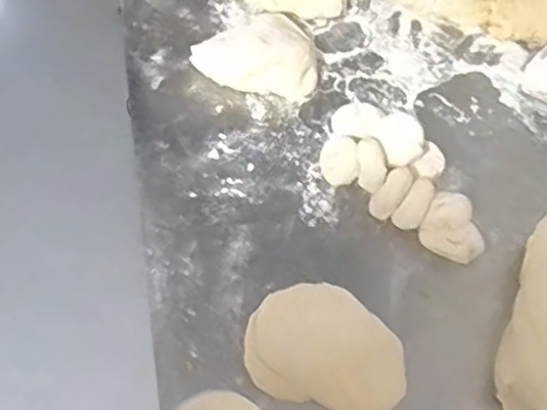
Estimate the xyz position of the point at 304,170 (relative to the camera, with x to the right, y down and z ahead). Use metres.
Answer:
(0.039, -0.043, 0.795)

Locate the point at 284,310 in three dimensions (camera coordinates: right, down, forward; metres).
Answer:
(0.012, 0.115, 0.697)

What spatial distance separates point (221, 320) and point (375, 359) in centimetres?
16.9

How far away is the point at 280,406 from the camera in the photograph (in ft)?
2.117

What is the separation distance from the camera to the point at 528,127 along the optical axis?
833 millimetres

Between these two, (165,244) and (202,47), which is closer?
(165,244)

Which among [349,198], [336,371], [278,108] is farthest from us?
[278,108]

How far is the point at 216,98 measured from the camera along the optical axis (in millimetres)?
852

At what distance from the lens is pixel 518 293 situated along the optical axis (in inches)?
26.25

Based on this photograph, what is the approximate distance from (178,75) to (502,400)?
0.569 meters

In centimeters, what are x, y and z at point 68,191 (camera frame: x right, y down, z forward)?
(-69.6, -4.6, 214.1)

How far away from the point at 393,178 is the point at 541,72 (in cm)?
29.7

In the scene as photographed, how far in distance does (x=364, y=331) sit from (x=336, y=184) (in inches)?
7.28

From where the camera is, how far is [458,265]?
0.712 meters

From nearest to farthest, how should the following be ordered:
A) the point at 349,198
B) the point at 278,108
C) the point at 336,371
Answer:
the point at 336,371, the point at 349,198, the point at 278,108

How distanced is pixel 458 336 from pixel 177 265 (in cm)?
31.4

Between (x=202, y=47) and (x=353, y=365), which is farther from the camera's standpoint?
(x=202, y=47)

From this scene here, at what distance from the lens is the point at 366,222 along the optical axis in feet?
2.419

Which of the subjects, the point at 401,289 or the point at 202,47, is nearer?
the point at 401,289

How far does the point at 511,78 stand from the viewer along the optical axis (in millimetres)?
876

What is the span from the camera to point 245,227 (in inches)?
29.26

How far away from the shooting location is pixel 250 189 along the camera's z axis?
787 millimetres

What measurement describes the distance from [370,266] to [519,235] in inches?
6.62
